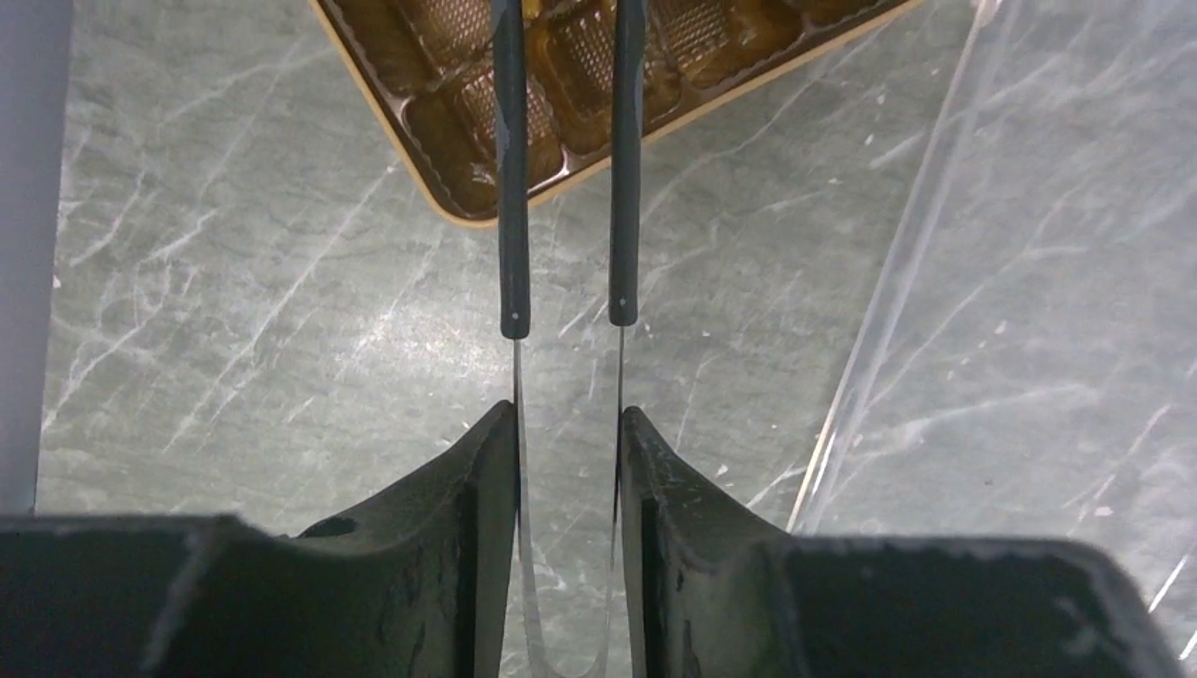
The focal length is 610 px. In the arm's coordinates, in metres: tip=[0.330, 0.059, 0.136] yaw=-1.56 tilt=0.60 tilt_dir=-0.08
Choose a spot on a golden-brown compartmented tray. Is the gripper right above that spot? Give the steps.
Golden-brown compartmented tray: pixel (724, 43)
Spot straight below the gripper: (567, 300)
Gap right in the picture ≈ 0.058 m
Gap up in the picture ≈ 0.101 m
Picture right, in the arm's axes = (cos(yaw), sin(yaw)) = (cos(-1.56), sin(-1.56)) = (0.011, -1.000)
Picture up, in the arm's axes = (-sin(yaw), cos(yaw)) = (1.000, 0.011)
Move = gap right × picture right + gap up × picture up = 0.058 × (0.011, -1.000) + 0.101 × (1.000, 0.011) = (0.102, -0.057) m
New position = tip + move = (0.330, 0.059) + (0.102, -0.057) = (0.432, 0.002) m
Length of the move = √(0.102² + (-0.057)²) = 0.117 m
Lined up (within 0.02 m)? 0.117 ≥ 0.02, so no
